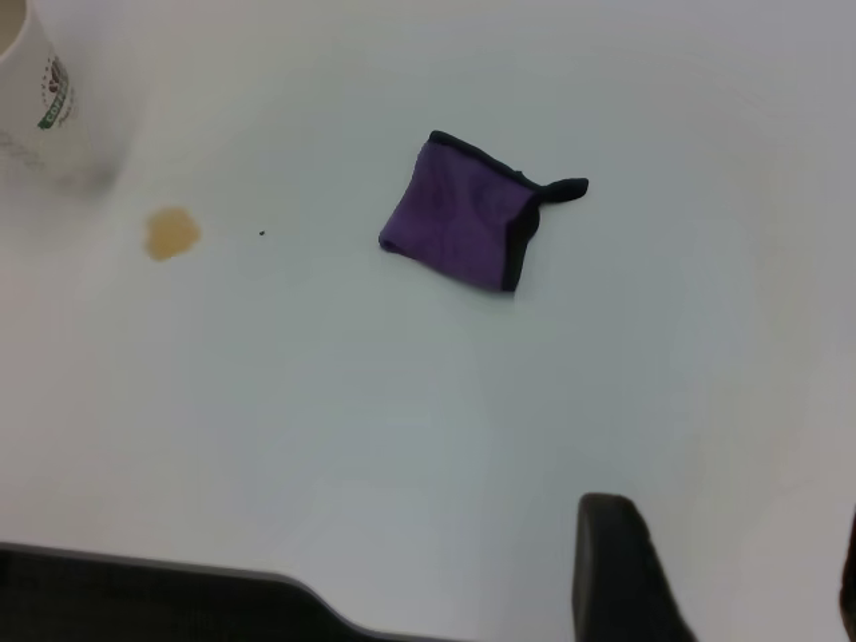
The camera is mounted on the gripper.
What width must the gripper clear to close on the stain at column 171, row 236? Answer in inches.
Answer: 1.6 inches
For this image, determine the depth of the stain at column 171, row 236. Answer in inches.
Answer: 23.4 inches
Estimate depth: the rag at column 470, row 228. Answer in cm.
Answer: 59.2 centimeters
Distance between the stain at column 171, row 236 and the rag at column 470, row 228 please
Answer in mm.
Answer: 217 millimeters
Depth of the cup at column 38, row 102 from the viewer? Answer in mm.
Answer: 522 millimeters
